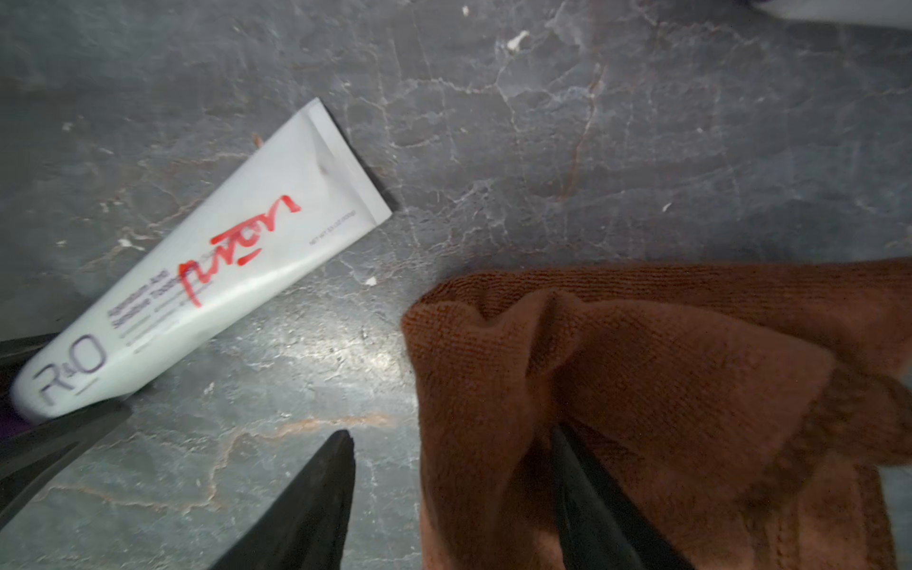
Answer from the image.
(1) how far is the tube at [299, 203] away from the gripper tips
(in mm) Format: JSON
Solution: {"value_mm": 102}
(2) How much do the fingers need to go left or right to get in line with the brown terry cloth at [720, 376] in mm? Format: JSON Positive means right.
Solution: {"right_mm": 64}
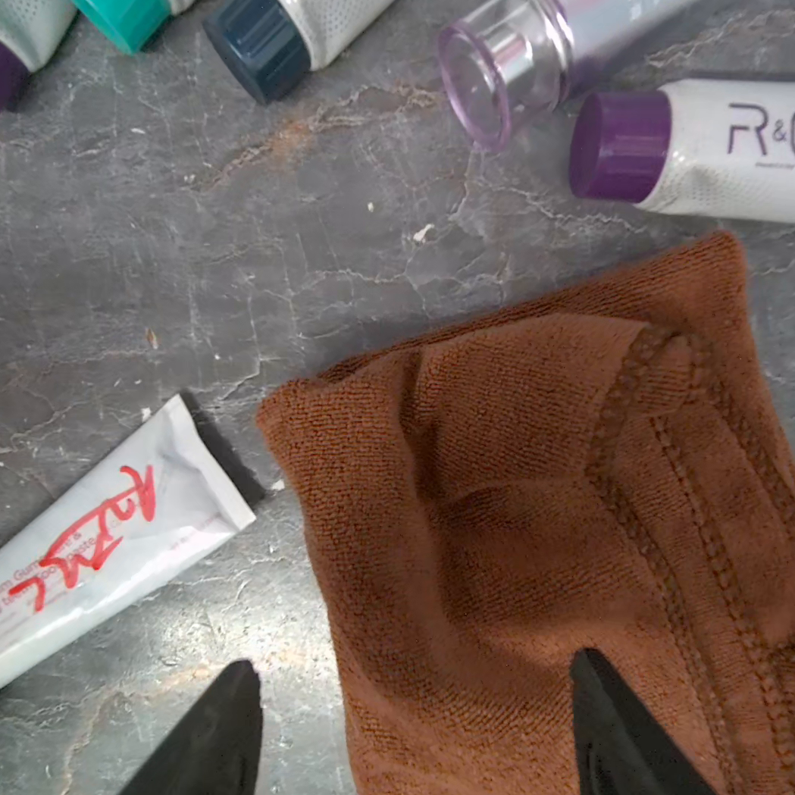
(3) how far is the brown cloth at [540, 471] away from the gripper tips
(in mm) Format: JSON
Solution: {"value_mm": 58}
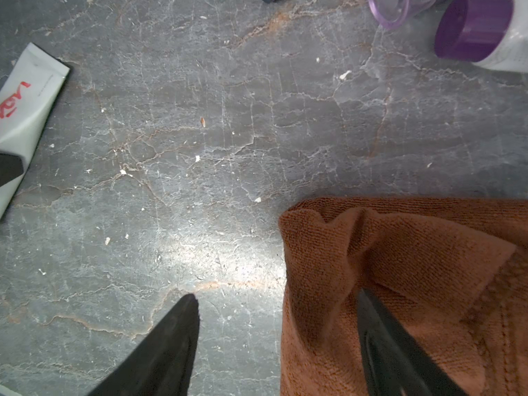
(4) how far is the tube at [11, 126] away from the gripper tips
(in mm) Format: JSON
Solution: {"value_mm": 253}
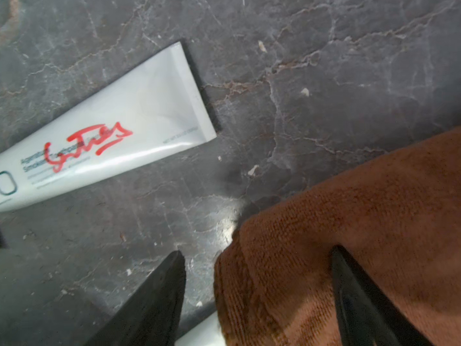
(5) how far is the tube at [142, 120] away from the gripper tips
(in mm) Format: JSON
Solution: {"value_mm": 91}
